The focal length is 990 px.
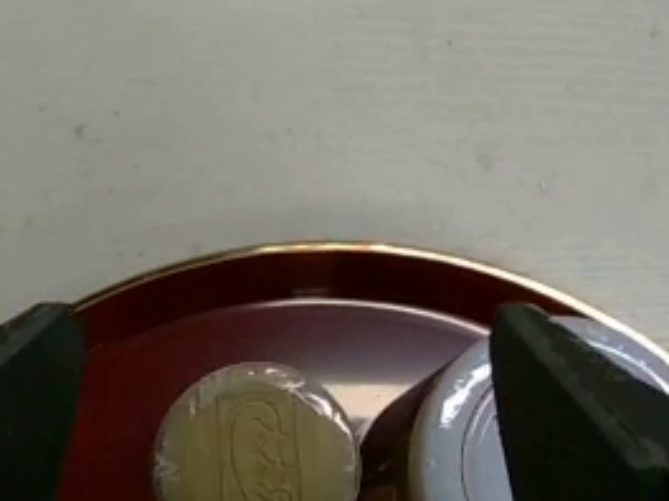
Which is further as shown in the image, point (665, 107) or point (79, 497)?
point (665, 107)

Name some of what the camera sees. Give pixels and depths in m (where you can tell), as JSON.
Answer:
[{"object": "white-capped dark jar", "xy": [465, 469], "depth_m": 0.193}, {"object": "yellow label", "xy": [257, 466]}]

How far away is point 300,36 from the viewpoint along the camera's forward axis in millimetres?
322

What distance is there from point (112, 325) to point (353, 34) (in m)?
0.124

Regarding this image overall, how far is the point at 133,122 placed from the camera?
1.011 ft

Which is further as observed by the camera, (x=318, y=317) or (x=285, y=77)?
(x=285, y=77)

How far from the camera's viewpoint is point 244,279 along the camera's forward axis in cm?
28.3

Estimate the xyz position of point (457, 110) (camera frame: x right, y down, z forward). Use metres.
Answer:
(0.040, -0.046, 0.321)

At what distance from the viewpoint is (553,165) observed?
32.0 cm

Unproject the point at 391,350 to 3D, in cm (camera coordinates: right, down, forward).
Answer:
(1.7, 2.9, 29.5)

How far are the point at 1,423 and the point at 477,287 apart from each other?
188 mm

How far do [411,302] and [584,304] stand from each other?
0.174ft

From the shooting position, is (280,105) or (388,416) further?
(280,105)

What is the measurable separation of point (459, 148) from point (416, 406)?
129 mm

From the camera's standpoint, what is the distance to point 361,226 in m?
0.308

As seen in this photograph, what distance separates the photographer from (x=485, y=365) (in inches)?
7.83

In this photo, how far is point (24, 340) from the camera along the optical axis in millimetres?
127

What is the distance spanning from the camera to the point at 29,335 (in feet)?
0.423
